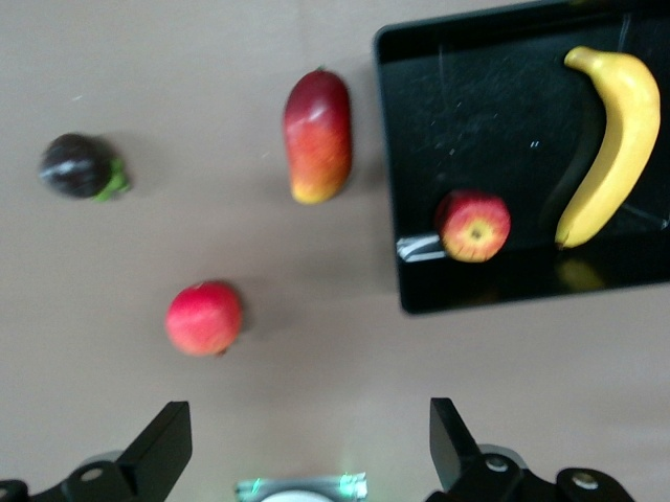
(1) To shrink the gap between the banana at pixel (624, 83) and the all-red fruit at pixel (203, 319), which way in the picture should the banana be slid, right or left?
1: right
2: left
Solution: 2
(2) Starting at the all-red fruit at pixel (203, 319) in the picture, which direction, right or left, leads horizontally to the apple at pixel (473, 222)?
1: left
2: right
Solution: 2
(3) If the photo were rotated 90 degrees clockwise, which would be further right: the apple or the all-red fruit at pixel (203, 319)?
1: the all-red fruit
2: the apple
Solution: 2
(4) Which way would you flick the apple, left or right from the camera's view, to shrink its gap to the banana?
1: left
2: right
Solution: 2
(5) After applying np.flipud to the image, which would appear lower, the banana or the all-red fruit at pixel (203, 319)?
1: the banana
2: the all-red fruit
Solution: 1
